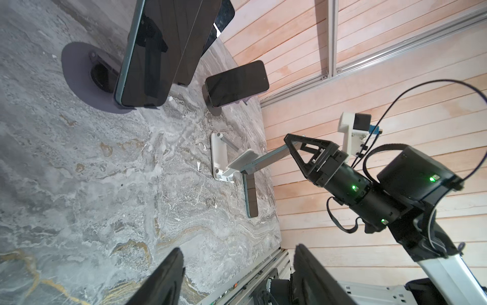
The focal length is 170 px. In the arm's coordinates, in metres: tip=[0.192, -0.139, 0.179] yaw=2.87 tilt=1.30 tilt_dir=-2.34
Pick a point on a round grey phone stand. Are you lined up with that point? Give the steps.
Round grey phone stand: pixel (90, 68)
Spot straight below the gripper: (82, 264)
Offset right in the picture ≈ -0.073 m, ignoring height (the point only appears right of the landing spot because of the viewpoint)
Offset up in the picture ≈ 0.195 m
Picture right, in the arm's axes = (cos(yaw), sin(yaw)) = (cos(2.87), sin(2.87)) = (-0.963, 0.268)
Picture up, in the arm's axes = (-sin(yaw), cos(yaw)) = (-0.268, -0.963)
Move = offset right * picture right + offset up * picture up = -0.073 * (-0.963, 0.268) + 0.195 * (-0.268, -0.963) = (0.018, -0.207) m
New position = tip + move = (0.192, -0.139) + (0.018, -0.207) = (0.210, -0.346) m
Length of the move = sqrt(0.018^2 + (-0.207)^2) = 0.208 m
Lined up (within 0.02 m)? 0.208 >= 0.02, so no
